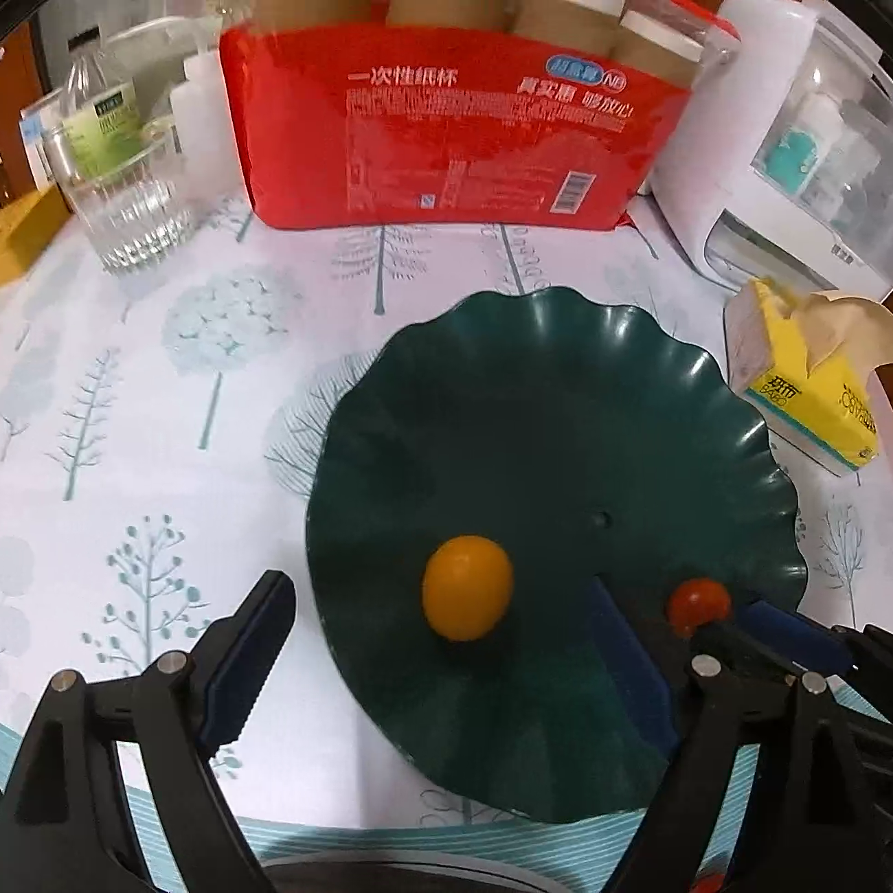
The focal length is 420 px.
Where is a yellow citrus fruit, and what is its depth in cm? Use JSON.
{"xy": [469, 575], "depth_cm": 13.4}
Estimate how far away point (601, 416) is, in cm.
19.5
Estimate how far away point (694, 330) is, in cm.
24.8
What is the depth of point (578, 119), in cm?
17.6
